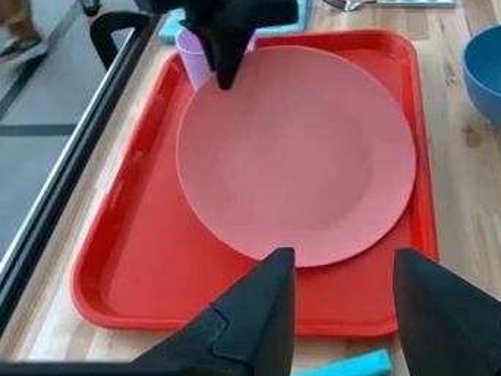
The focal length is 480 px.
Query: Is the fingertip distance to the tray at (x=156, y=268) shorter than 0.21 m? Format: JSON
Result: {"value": false}
